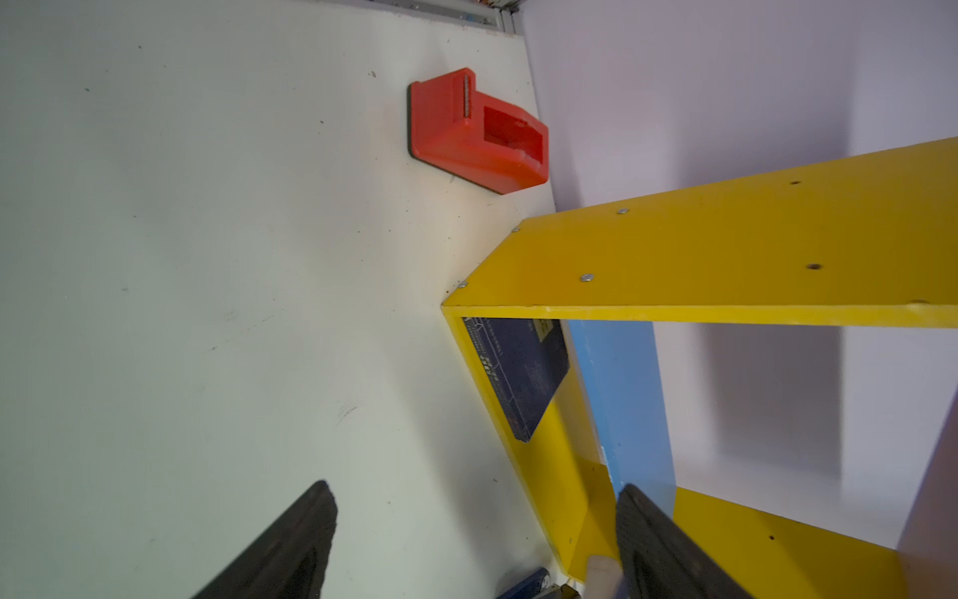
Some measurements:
pre-approach TCP alignment for the red tape dispenser	right 0.1 in, up 3.3 in
fingertips to the red tape dispenser along approach axis	10.5 in
